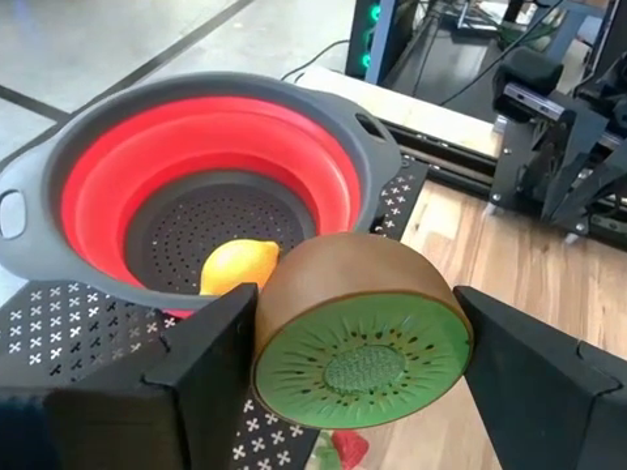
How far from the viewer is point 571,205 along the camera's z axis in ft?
0.968

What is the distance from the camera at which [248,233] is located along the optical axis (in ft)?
1.065

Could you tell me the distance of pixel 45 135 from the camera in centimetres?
178.4

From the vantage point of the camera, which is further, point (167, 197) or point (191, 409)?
point (167, 197)

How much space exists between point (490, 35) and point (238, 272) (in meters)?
2.596

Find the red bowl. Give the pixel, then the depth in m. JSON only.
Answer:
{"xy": [133, 170], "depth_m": 0.303}

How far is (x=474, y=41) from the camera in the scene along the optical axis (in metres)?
2.374

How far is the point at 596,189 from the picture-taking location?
28.8cm

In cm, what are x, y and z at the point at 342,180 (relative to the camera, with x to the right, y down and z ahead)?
(2.1, -3.8, 29.8)

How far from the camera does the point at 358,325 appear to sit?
0.081 m

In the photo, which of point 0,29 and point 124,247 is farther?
point 0,29

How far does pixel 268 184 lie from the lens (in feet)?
1.143

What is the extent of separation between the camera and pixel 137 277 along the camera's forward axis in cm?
27.6

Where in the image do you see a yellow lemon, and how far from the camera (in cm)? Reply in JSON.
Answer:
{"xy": [241, 265], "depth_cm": 25.8}

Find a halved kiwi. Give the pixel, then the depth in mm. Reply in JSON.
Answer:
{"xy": [354, 346], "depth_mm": 84}

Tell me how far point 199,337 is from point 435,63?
8.061ft

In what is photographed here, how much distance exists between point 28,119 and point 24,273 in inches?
80.50

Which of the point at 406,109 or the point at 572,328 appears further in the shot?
the point at 406,109

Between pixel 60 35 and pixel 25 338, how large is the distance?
8.658ft

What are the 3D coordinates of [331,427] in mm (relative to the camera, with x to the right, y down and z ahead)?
(4, 46, 101)
